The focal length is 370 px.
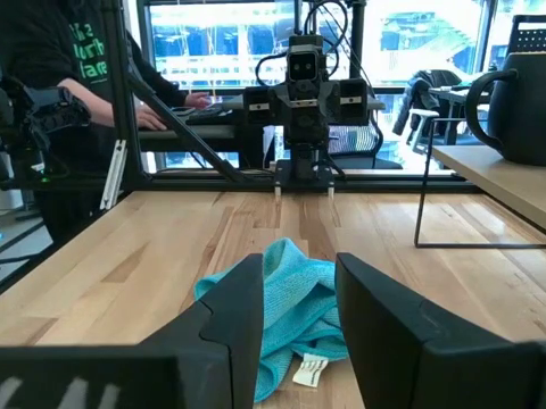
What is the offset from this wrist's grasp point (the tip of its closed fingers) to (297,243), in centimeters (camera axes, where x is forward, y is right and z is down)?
(43.5, 2.7, 3.9)

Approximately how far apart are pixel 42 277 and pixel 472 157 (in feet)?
1.769

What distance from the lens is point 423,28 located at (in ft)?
10.722

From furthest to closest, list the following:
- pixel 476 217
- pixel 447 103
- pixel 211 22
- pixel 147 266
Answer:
pixel 211 22 > pixel 447 103 > pixel 476 217 > pixel 147 266

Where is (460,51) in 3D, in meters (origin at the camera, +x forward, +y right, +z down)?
(3.313, 1.680, -1.373)

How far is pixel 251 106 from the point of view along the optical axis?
1.911 ft

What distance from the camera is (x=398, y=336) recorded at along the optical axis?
2.60 inches

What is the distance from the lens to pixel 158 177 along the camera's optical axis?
808 millimetres

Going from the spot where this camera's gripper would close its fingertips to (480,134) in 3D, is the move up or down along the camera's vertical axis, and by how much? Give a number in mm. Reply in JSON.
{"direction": "up", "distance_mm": 95}

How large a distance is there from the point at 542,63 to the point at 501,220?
350mm

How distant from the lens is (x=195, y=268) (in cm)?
47.8

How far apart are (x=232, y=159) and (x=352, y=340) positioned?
107.2 centimetres

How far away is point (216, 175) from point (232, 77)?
287.1 centimetres

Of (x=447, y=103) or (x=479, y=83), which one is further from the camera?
(x=447, y=103)

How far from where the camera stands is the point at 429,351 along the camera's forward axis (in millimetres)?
57

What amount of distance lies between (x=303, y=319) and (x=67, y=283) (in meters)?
0.303

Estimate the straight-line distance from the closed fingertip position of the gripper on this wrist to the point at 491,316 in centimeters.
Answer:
36.3

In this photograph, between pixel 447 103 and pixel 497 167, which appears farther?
pixel 447 103

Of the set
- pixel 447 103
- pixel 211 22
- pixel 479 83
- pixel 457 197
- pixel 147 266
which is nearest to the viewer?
pixel 479 83

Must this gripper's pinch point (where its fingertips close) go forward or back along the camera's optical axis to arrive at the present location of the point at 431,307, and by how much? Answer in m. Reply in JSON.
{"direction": "back", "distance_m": 0.038}

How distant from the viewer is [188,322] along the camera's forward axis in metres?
0.064

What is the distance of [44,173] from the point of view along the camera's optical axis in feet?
2.669

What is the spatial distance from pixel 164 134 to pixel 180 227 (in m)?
0.535

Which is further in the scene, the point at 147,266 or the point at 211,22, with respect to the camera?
the point at 211,22

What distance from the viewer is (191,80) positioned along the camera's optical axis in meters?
3.474

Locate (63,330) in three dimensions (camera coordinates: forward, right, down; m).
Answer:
(0.365, -0.211, 0.126)

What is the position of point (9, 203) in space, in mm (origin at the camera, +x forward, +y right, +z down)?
(2994, -2171, -4)
